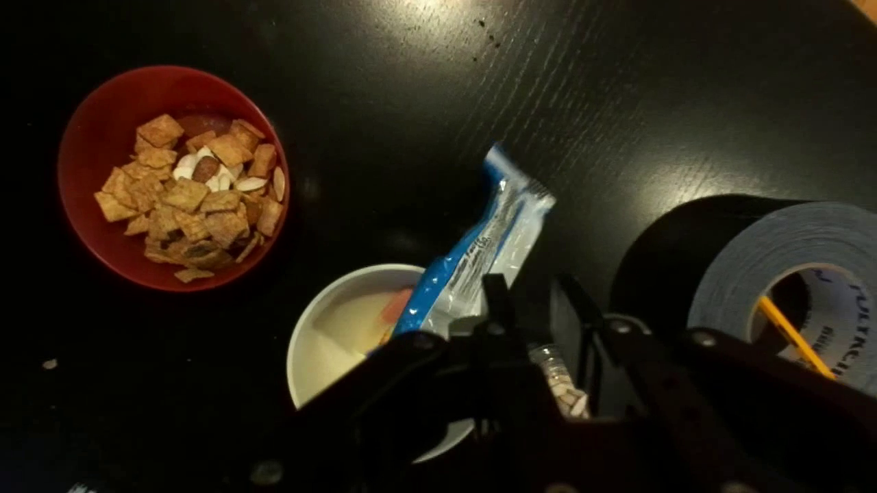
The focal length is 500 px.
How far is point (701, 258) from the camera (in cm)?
29.5
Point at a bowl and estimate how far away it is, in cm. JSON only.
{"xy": [178, 91], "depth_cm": 28.2}
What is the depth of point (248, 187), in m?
0.287
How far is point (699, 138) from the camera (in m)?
0.330
